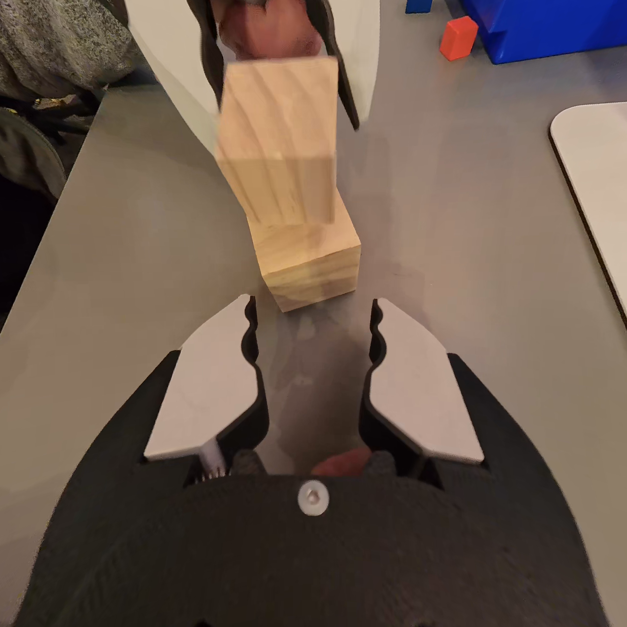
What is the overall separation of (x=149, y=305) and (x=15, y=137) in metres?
0.259

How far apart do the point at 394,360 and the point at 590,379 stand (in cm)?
13.4

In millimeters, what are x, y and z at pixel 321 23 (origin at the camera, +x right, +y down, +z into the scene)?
(3, -104, 94)

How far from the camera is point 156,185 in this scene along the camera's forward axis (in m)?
0.226

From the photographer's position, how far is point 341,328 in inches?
6.50

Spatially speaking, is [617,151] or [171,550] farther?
[617,151]

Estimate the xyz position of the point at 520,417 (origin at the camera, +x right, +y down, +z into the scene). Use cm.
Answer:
(10.9, 5.5, 13.8)

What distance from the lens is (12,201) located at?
26.8 centimetres

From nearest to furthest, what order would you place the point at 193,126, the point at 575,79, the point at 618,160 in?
1. the point at 193,126
2. the point at 618,160
3. the point at 575,79

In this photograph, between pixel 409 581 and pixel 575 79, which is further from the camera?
pixel 575 79

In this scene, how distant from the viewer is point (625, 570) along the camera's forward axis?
0.371 feet

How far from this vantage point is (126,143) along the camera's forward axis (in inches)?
9.82

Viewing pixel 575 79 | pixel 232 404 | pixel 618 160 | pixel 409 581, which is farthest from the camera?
pixel 575 79

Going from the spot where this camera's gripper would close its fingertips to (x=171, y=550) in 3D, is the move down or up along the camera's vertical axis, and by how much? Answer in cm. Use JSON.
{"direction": "down", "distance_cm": 4.7}

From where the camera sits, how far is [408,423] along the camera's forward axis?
0.068m

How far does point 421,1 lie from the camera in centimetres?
27.3

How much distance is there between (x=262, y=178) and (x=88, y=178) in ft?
0.810

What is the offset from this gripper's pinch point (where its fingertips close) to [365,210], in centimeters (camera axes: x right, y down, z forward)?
(3.9, -7.0, 5.1)

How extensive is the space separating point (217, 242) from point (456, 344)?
178 mm

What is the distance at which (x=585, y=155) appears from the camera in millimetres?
190

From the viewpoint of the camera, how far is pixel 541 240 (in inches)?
6.82

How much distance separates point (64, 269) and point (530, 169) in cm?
35.9

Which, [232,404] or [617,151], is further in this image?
[617,151]

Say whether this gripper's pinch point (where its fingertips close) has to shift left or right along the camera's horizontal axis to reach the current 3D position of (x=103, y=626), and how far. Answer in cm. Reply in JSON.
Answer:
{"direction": "left", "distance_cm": 3.0}

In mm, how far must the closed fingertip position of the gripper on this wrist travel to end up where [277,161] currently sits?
74

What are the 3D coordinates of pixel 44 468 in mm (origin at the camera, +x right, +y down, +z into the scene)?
(-155, 89, 151)

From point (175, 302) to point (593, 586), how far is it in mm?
207
